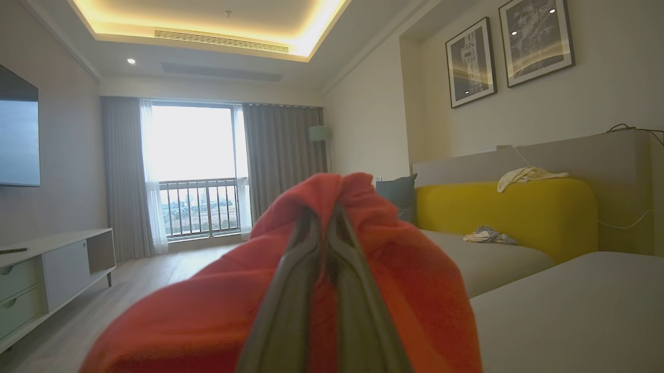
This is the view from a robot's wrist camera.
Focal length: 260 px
Q: Tell me if point (x=558, y=270) is nearer to the camera than 2 metres. (Y/N)
A: Y
Q: Would you say point (x=331, y=144) lies more than 6 metres from where the camera is? (Y/N)
A: N
Q: For this photo, is point (x=160, y=128) or point (x=297, y=95) closer to the camera? Tell me briefly.
A: Comparing point (x=160, y=128) and point (x=297, y=95), the smaller distance from the camera belongs to point (x=160, y=128).
